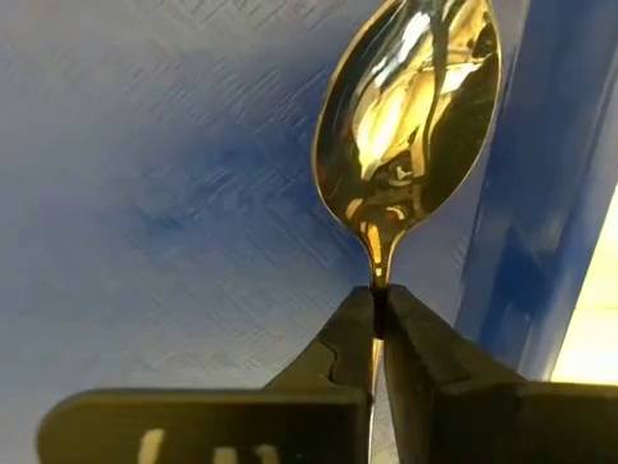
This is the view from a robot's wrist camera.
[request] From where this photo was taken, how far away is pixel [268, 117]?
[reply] Around 4.0 inches.
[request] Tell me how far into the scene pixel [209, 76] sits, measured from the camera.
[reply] Around 3.8 inches.
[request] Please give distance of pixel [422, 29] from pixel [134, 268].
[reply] Around 3.5 inches.
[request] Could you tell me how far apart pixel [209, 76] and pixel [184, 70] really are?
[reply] Around 0.2 inches.
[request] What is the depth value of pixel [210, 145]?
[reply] Around 4.0 inches.
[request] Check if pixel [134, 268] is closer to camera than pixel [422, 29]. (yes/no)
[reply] No.
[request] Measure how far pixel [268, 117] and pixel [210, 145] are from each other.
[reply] Around 0.6 inches.
